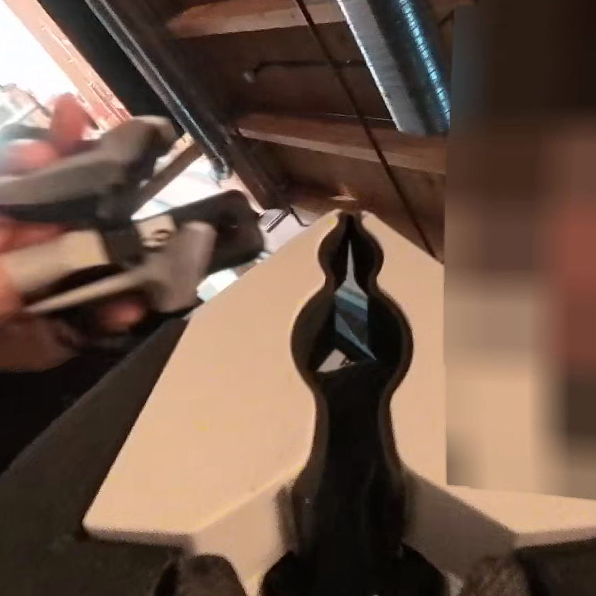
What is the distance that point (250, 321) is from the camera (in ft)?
0.319

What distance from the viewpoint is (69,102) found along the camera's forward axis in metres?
0.220

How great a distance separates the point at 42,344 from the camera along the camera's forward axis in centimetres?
28.3

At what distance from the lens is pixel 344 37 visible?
4.217 metres
